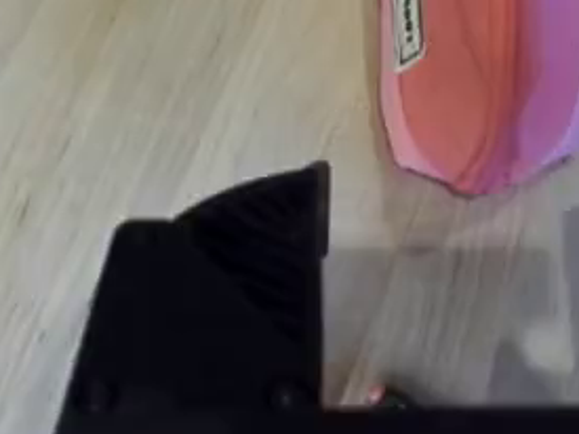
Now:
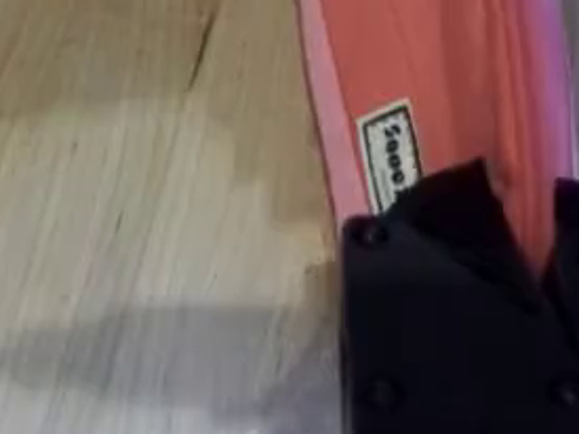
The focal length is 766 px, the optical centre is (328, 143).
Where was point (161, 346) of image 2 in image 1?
[236, 135]
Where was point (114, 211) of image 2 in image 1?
[215, 31]
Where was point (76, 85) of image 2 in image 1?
out of view
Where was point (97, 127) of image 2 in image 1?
out of view
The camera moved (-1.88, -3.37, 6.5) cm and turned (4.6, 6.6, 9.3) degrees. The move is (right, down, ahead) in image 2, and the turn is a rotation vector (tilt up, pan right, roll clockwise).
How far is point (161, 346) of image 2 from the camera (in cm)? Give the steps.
Same point in image 1: (236, 135)
Lens distortion: small
Corrected for the turn = (236, 135) rotated by (-4.6, -6.6, -9.3) degrees = (150, 219)
Disparity in y = 219 - 346 = -127 px
Pixels from centre = 219 - 143 = 76 px
Depth = (focal length * move down - pixels from centre * move ahead) / disparity = (766 * (-3.37) - 76 * 6.5) / (-127) = (-2581.42 - 494) / (-127) = -3075.42 / (-127) = 24.2 cm
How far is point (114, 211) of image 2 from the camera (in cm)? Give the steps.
Same point in image 1: (215, 31)
Lens distortion: small
Corrected for the turn = (215, 31) rotated by (-4.6, -6.6, -9.3) degrees = (112, 118)
Disparity in y = 118 - 211 = -93 px
Pixels from centre = 118 - 143 = -25 px
Depth = (focal length * move down - pixels from centre * move ahead) / disparity = (766 * (-3.37) - (-25) * 6.5) / (-93) = (-2581.42 - (-162.5)) / (-93) = -2418.92 / (-93) = 26.0 cm
